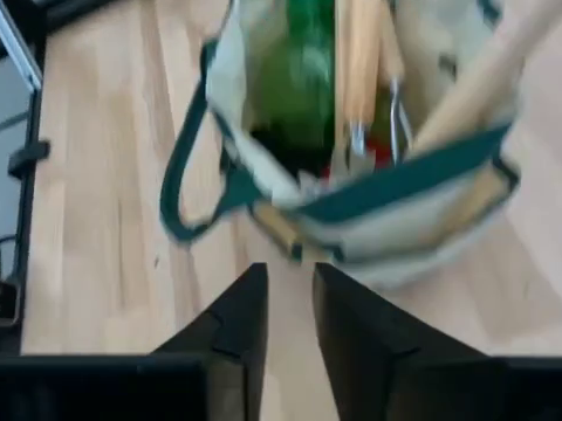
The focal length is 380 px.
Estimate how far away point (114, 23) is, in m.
0.523
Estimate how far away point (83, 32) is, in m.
0.540
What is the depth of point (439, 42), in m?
0.166
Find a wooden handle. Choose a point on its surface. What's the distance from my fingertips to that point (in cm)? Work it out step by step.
Where the fingertips would meet: pixel (288, 276), depth ≈ 10.9 cm
Wooden handle: pixel (487, 76), depth ≈ 13.3 cm
Ahead = object depth - fingertip depth = 13.3 - 10.9 = 2.4 cm
Right of the fingertips ≈ 7.3 cm
Down from the fingertips ≈ -6.7 cm
Distance = sqrt(ahead^2 + right^2 + down^2) = sqrt(2.4^2 + 7.3^2 + (-6.7)^2) = 10.2 cm
